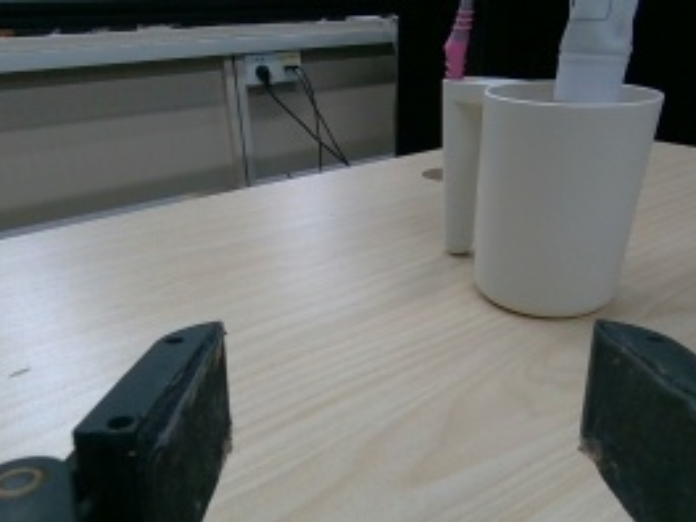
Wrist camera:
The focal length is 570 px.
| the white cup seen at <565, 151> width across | 68 millimetres. |
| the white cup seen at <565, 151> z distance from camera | 231 millimetres. |
